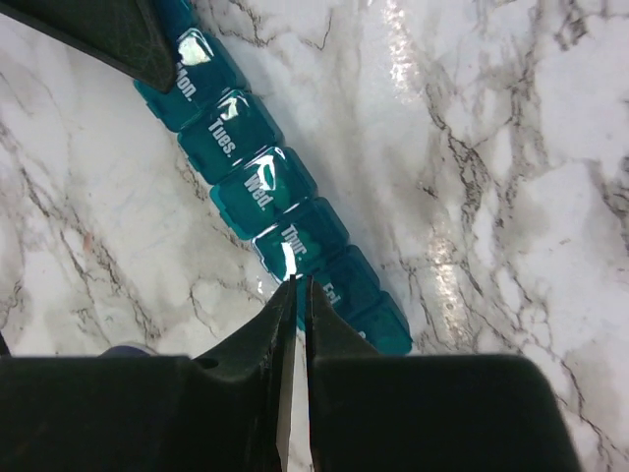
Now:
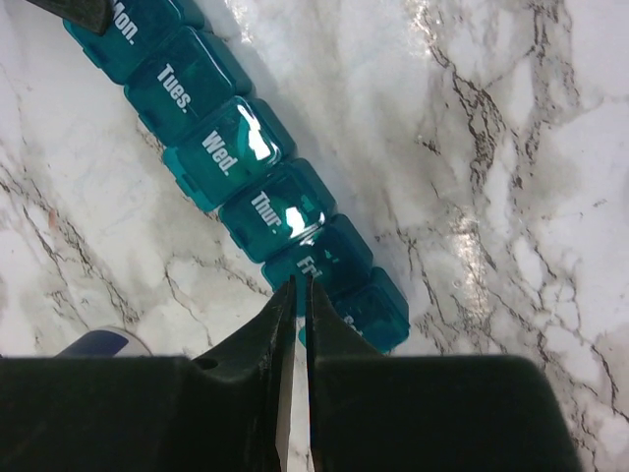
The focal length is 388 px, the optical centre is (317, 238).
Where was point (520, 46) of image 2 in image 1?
[501, 117]
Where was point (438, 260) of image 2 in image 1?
[434, 285]
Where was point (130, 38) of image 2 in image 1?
[188, 96]
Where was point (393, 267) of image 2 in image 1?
[396, 292]
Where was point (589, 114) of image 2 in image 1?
[555, 171]
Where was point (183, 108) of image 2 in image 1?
[228, 154]
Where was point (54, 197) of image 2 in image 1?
[91, 222]
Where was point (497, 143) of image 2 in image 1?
[483, 190]
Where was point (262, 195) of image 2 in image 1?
[291, 227]
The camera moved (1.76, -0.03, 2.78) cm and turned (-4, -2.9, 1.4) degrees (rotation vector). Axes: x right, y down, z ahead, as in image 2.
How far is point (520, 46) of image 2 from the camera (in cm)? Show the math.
In image 1: (501, 117)
Lens distortion: small
Without the rotation = (501, 117) rotated by (4, 2.9, -1.4) degrees = (527, 78)
Disparity in y = 78 − 46 = 32 px
Pixels from centre = 78 − 238 = -160 px
Depth = (focal length × move down − pixels from centre × move ahead) ÷ disparity = (388 × (-0.03) − (-160) × 2.78) ÷ 32 = (-11.64 − (-444.8)) ÷ 32 = 433.16 ÷ 32 = 13.5 cm
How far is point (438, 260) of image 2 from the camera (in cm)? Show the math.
In image 1: (434, 285)
Lens distortion: small
Without the rotation = (434, 285) rotated by (4, 2.9, -1.4) degrees = (456, 255)
Disparity in x = 456 − 438 = 18 px
Pixels from centre = 456 − 317 = 139 px
Depth = (focal length × move right − pixels from centre × move ahead) ÷ disparity = (388 × 1.76 − 139 × 2.78) ÷ 18 = (682.88 − 386.42) ÷ 18 = 296.46 ÷ 18 = 16.5 cm
